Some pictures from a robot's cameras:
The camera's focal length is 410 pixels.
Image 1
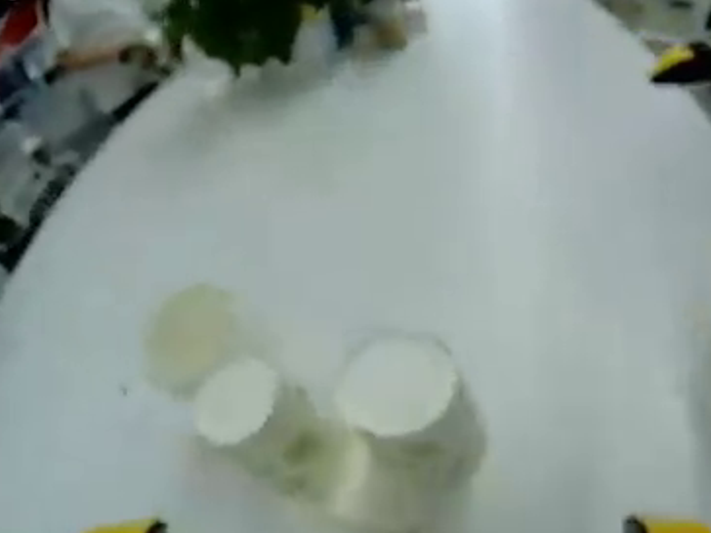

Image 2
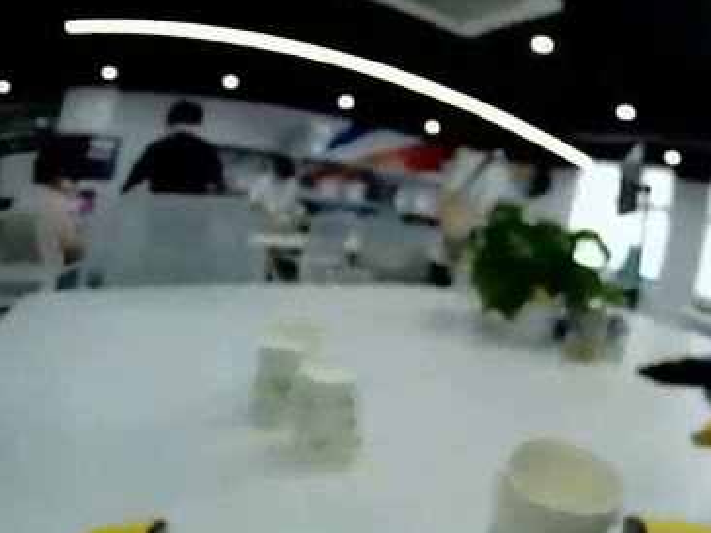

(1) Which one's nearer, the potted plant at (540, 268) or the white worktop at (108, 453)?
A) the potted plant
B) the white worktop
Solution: B
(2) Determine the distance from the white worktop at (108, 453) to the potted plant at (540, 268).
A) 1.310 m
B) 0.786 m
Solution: B
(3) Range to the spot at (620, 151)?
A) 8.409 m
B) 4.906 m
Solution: B
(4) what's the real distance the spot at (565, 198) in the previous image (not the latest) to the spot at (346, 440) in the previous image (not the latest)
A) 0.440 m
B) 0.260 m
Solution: B
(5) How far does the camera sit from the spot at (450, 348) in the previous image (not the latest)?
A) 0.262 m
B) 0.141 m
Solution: A
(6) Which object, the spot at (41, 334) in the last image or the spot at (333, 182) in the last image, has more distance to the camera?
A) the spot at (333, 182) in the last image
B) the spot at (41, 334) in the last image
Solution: A
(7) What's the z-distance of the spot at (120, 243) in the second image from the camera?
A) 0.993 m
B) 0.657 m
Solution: A
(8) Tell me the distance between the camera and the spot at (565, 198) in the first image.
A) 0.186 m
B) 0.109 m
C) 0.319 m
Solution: C
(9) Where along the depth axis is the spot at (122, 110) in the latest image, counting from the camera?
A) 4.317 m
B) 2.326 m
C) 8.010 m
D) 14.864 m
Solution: A
